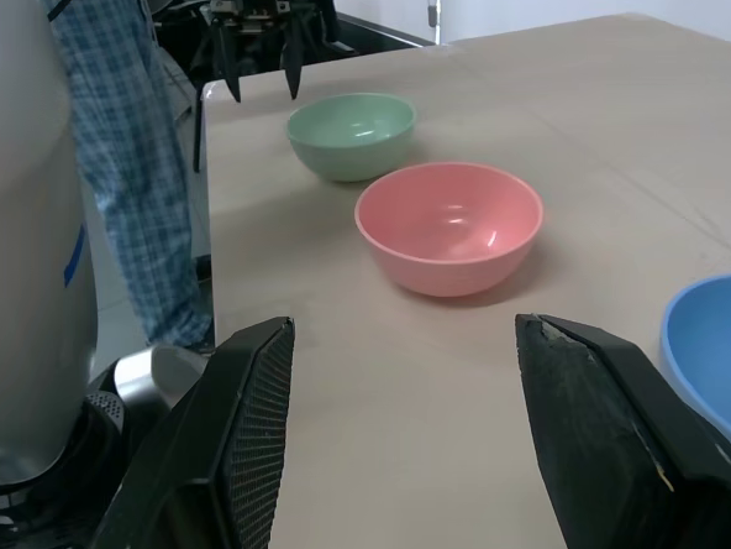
> I need to know if point (95, 73) is closer than 40 cm to the camera. True or false?
False.
> depth from camera for point (248, 6)
Round it.
Around 46 cm.
> Which is at a greater distance from the camera, point (535, 356) or point (330, 134)?
Point (330, 134).
> Is it point (161, 429) or point (42, 430) that's closer to the camera?
Point (161, 429).
> Depth of point (583, 366) from the viewer? Round it.
Around 7 cm.
